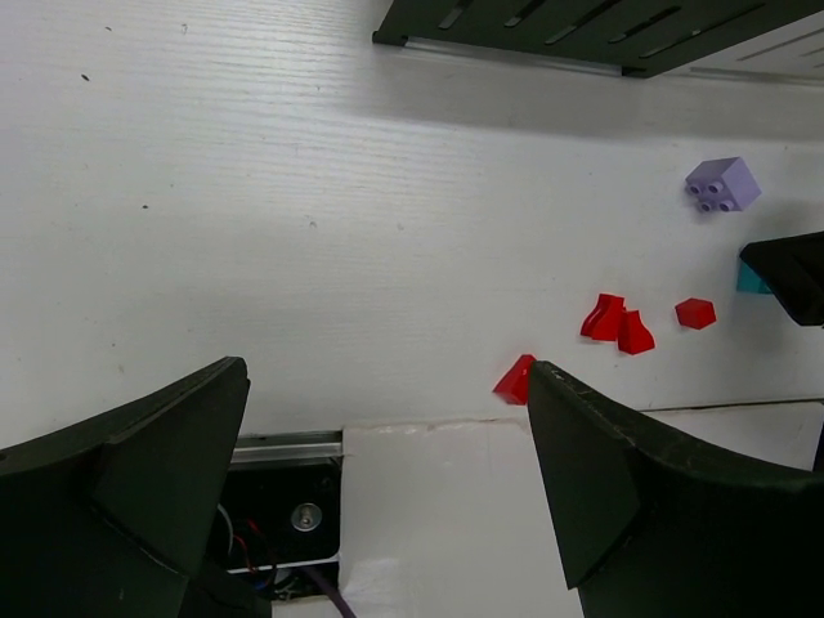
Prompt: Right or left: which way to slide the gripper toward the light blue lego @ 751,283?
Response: Right

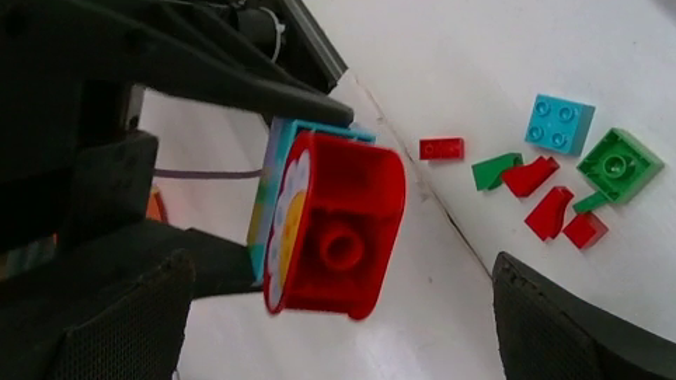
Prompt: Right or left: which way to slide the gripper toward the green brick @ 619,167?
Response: Right

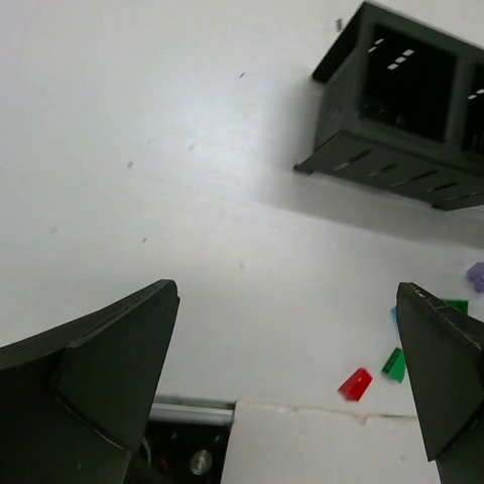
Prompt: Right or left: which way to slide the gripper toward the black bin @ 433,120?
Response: Right

